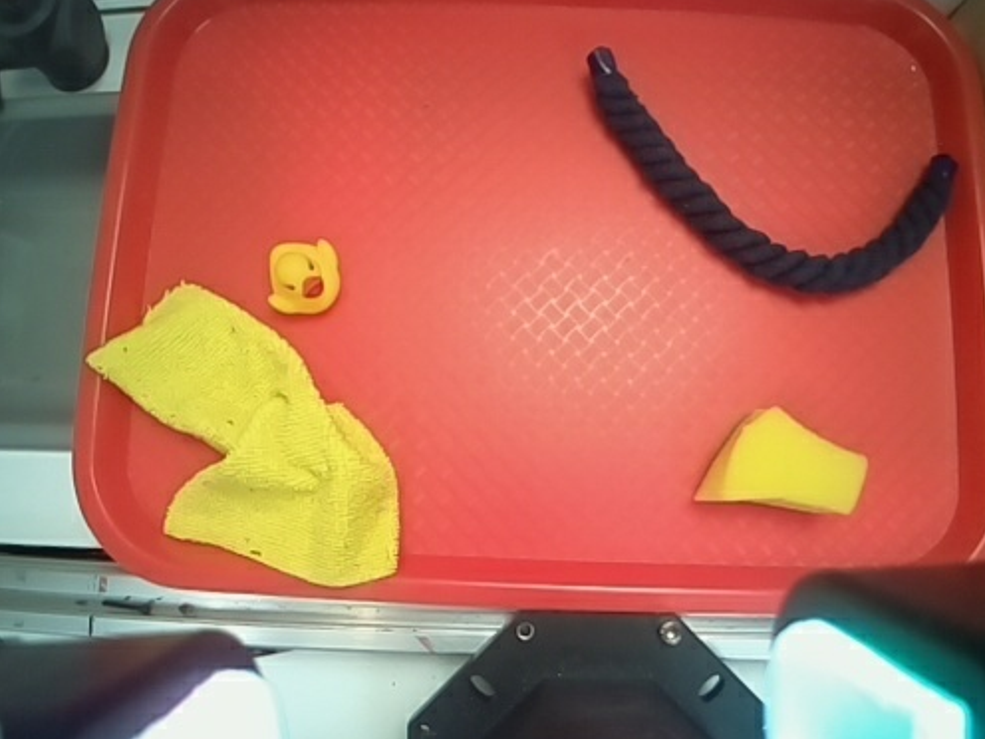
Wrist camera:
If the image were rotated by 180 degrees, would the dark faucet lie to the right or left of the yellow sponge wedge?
right
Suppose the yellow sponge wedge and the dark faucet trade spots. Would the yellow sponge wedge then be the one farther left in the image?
yes
